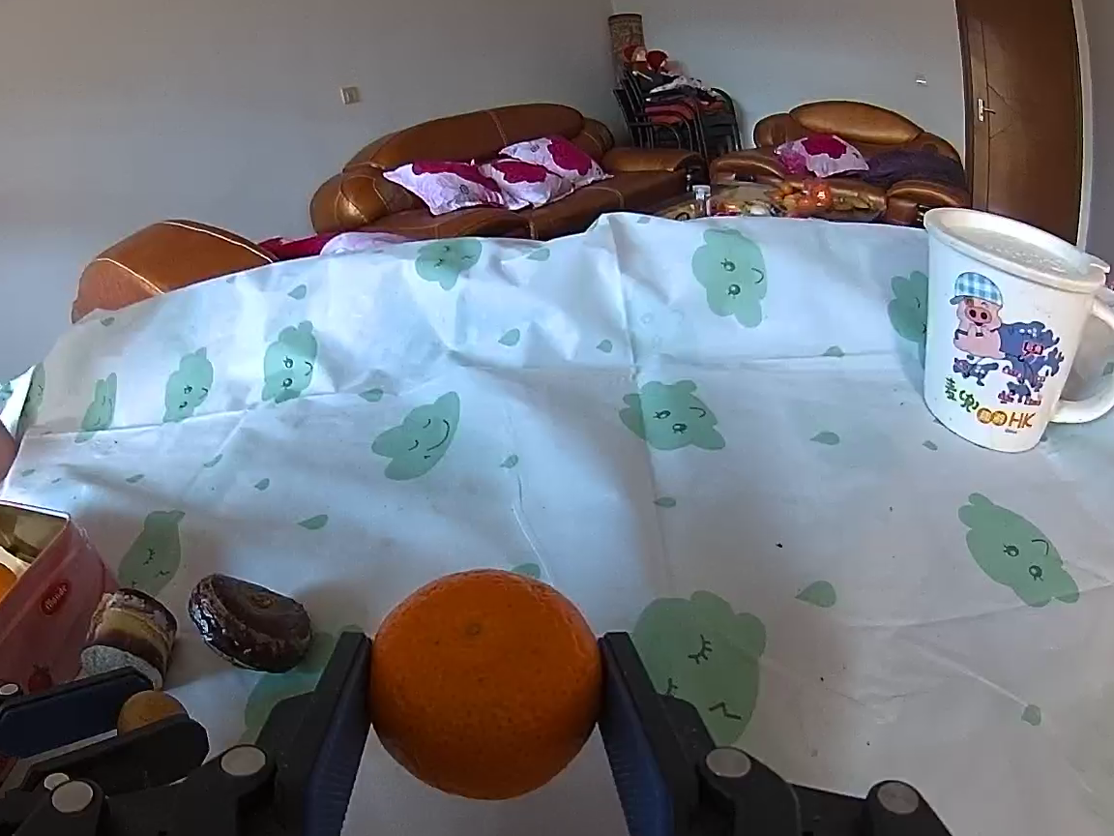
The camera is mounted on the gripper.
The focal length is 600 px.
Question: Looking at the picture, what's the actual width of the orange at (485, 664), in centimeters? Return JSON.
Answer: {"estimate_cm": 4.3}

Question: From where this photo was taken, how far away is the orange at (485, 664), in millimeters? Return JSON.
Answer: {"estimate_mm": 101}

